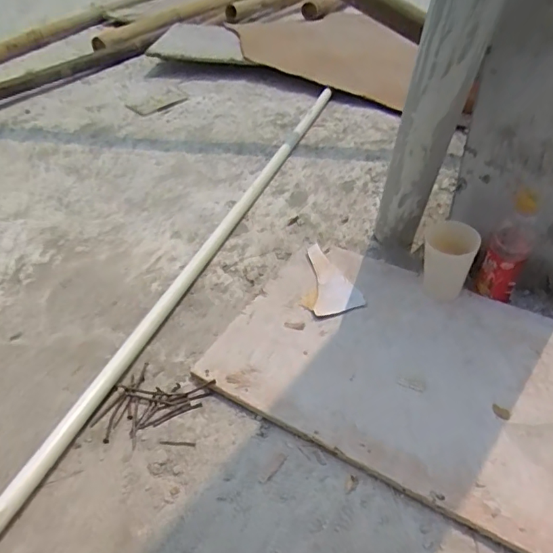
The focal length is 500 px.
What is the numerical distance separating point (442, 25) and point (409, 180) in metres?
0.234

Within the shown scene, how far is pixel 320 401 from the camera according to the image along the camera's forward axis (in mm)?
646

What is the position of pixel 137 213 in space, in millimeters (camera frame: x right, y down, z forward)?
(-282, -127, 1009)

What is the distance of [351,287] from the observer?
2.622 feet

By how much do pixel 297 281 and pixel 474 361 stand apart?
28.8 centimetres

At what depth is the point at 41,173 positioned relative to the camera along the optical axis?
111.2 centimetres

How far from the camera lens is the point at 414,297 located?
78.4cm

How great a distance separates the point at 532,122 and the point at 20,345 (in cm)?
79.6

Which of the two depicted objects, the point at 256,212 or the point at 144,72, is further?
the point at 144,72

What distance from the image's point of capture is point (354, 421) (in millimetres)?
627

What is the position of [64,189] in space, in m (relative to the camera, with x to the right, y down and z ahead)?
(-0.468, -0.192, 1.091)

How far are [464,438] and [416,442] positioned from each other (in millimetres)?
58

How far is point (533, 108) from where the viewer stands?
660 millimetres

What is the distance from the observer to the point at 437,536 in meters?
0.538

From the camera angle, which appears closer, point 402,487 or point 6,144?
point 402,487

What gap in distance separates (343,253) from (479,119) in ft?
0.998

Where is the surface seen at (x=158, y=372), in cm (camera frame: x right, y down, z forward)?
(-16.9, 13.7, 71.1)

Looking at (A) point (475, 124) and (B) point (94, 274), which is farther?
(B) point (94, 274)

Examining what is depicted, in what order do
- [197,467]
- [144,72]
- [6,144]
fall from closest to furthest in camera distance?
1. [197,467]
2. [6,144]
3. [144,72]

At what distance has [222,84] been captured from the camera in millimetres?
1508

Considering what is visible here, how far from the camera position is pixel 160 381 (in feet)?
2.289

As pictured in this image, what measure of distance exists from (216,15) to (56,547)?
1898mm

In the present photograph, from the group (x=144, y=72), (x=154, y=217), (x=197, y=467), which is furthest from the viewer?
(x=144, y=72)
